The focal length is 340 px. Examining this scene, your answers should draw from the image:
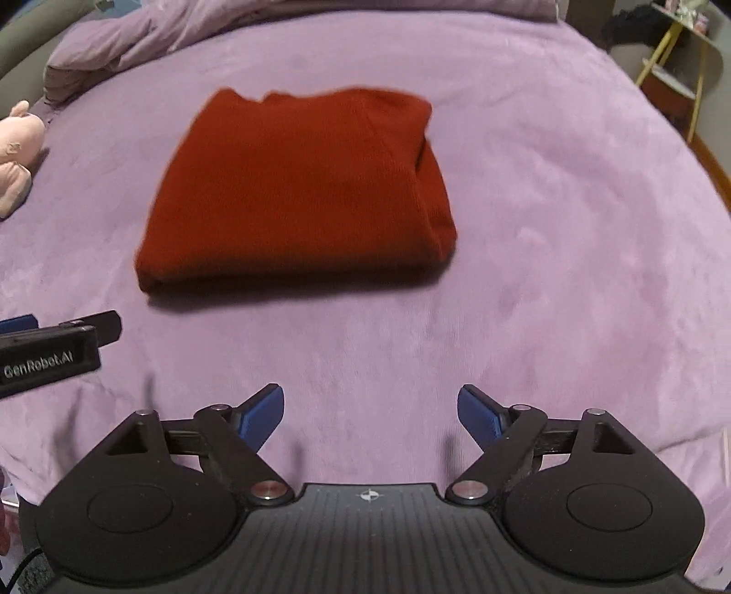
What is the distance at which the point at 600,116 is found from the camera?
32.6 centimetres

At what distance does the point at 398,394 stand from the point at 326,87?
1.273 feet

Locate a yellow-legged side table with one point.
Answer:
[672, 75]

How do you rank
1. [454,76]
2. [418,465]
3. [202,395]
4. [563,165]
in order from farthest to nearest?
[454,76]
[563,165]
[202,395]
[418,465]

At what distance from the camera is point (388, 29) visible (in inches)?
19.09

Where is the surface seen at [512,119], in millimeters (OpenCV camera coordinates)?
(163, -218, 319)

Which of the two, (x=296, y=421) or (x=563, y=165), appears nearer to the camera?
(x=296, y=421)

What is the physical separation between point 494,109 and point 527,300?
260 mm

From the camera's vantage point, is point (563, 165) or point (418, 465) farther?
point (563, 165)

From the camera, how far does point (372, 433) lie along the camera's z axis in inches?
7.12

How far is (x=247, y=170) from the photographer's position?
0.220m

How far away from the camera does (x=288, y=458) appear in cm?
17.7

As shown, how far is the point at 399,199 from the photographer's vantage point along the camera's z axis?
0.671 ft

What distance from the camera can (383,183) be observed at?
0.209 metres

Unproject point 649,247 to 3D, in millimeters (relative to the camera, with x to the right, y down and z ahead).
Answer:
(246, -55, 220)

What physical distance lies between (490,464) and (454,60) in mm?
534

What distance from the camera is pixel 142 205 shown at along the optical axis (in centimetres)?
29.9

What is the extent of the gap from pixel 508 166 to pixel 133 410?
374mm
